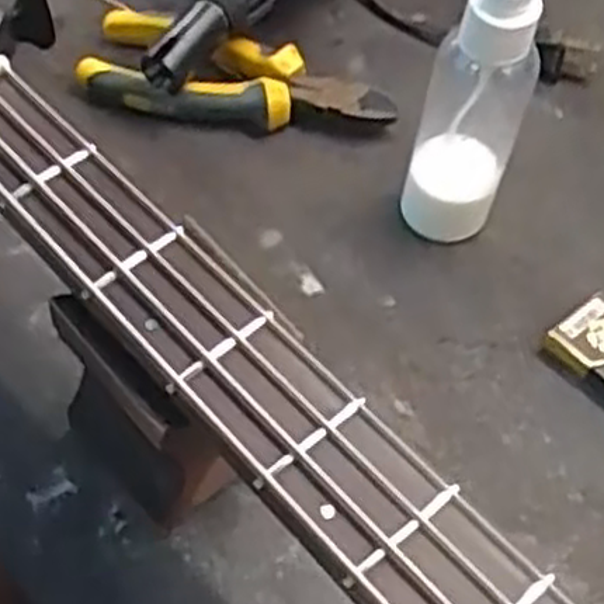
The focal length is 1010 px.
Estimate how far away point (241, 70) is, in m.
0.48
